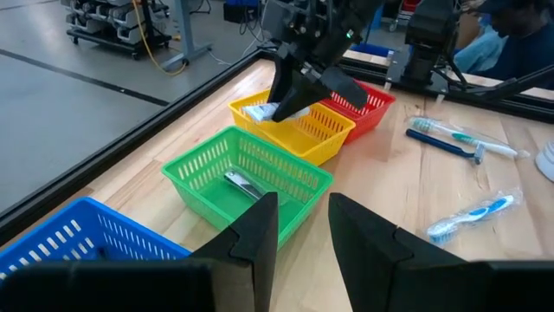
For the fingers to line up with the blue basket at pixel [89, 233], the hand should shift 7.5 in to the left.
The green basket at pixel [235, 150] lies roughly 10.7 in from the fingertips.
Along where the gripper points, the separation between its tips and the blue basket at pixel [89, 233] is 5.0 in.
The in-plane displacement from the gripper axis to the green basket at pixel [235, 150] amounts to 2.7 in to the left and 2.4 in down.
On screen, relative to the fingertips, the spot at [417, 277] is lower.
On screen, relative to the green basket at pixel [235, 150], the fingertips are lower.
